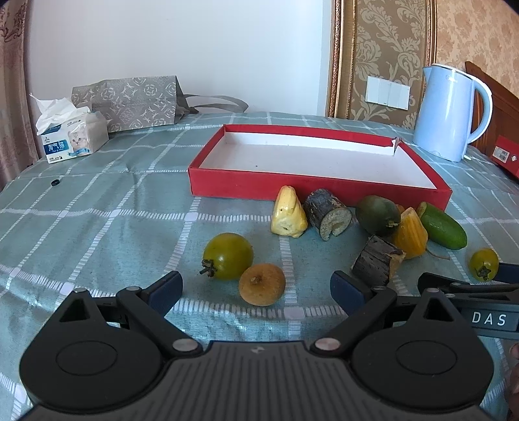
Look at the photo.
To reach the horizontal middle of the picture, the tissue box seen at (80, 136) must slide right.
To reach the small orange-brown round fruit seen at (262, 284), the tissue box seen at (80, 136) would have to move horizontally in the image, toward the right.
toward the small orange-brown round fruit seen at (262, 284), the camera-relative depth direction for the red box seen at (247, 161): closer
The translation of the red box seen at (247, 161) that puts it where the green tomato seen at (227, 256) is, in camera coordinates, is 0.2 inches to the left, 4.1 inches down and 7.2 inches back.
the small orange-brown round fruit seen at (262, 284) is the destination; in depth from the camera, the tissue box seen at (80, 136) goes closer
Vertical direction of the small orange-brown round fruit seen at (262, 284) from the tissue box seen at (80, 136) in the frame: down
